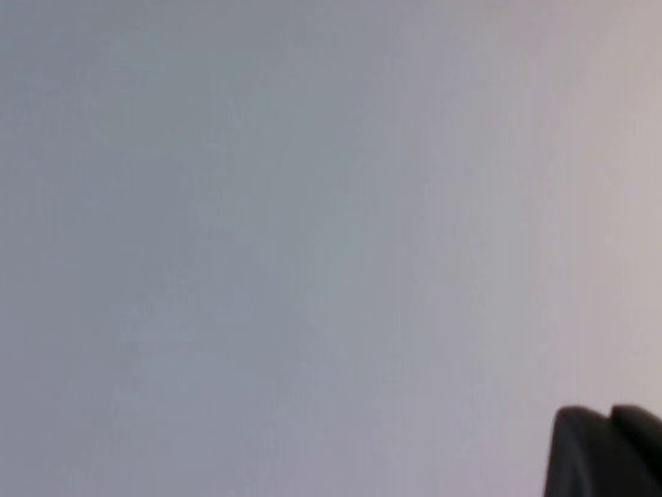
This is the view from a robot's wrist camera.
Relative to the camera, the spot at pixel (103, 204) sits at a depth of 423mm.
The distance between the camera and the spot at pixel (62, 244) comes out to 421mm.
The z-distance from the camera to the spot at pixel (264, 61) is 433mm.
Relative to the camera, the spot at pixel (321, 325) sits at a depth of 436mm.
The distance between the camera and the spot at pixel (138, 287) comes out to 425mm.
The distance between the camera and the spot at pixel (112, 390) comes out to 424mm.
